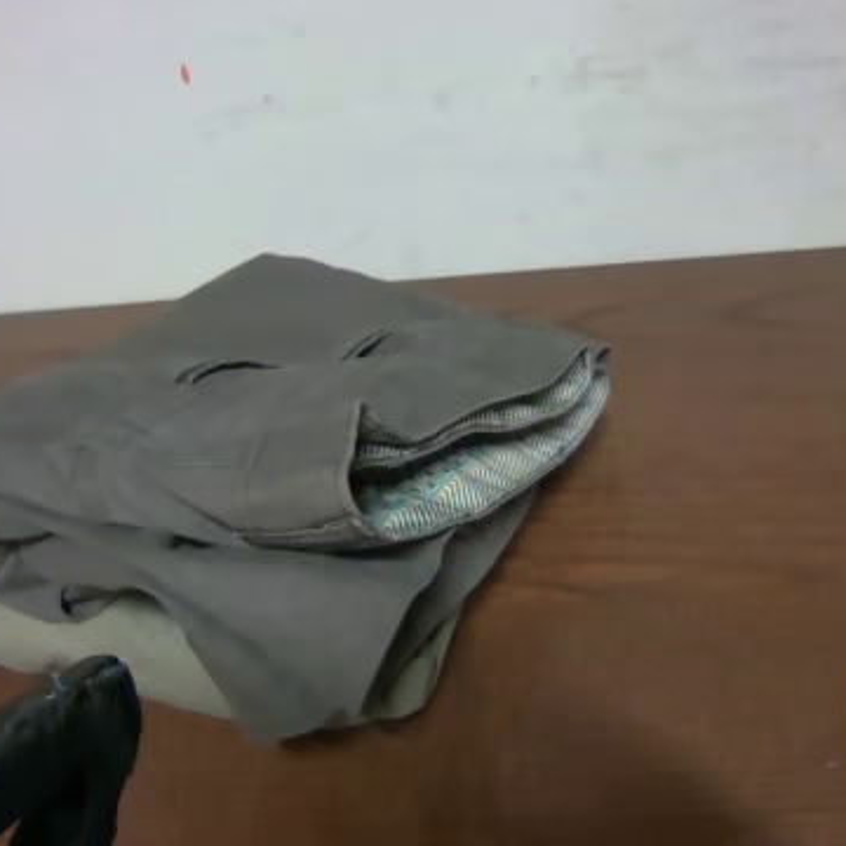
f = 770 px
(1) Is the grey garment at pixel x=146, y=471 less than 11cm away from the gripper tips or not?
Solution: No
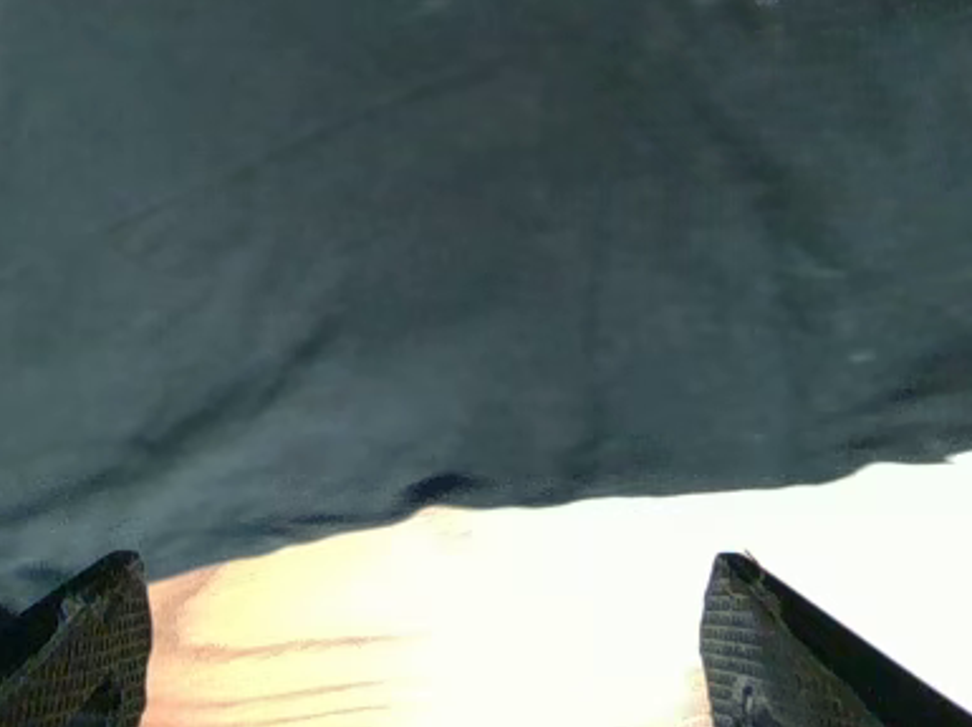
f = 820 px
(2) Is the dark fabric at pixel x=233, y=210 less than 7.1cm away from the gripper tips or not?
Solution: No
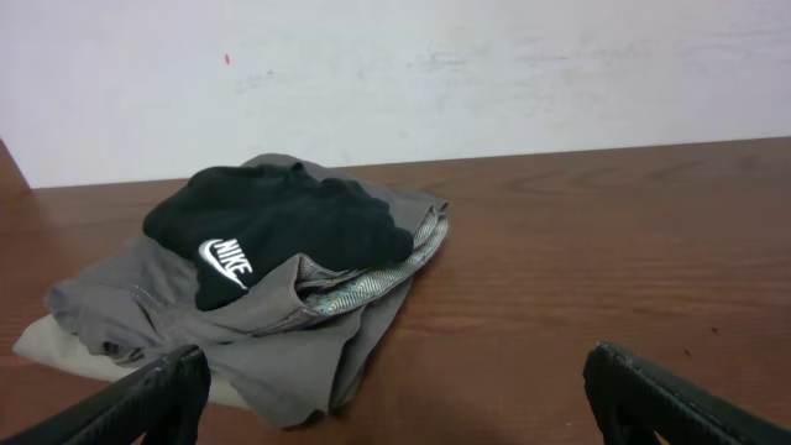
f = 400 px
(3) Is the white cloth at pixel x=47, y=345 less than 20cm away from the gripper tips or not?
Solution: No
